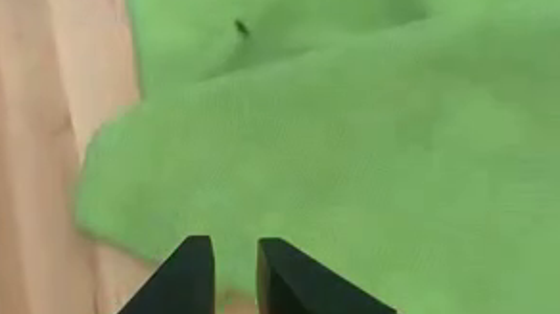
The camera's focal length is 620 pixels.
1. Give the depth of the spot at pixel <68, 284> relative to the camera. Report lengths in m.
It's 0.285 meters away.
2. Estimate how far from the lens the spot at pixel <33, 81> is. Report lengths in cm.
I'd estimate 36.2 centimeters.
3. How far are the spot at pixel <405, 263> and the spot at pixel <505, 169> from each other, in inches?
That's roughly 1.9 inches.
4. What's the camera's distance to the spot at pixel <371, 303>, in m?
Depth: 0.082 meters.
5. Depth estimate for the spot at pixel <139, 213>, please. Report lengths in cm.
Depth: 28.6 centimeters.
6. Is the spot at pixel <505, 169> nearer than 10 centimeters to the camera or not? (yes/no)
no
